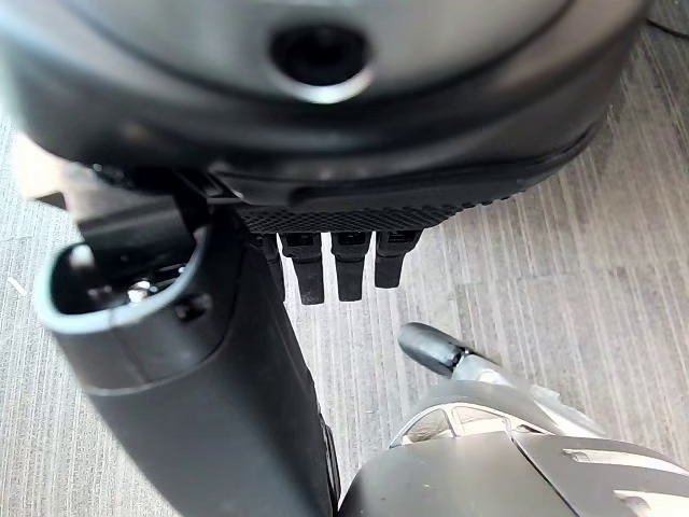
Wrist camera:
The nearer to the camera, of pixel (556,390) and pixel (466,196), is pixel (466,196).
Pixel (255,205) sits seven centimetres from the camera.
The 3D distance between pixel (68,433) and pixel (466,196) comes to eighty-nine centimetres.
For pixel (68,433) versus pixel (454,375), the deeper object is pixel (68,433).
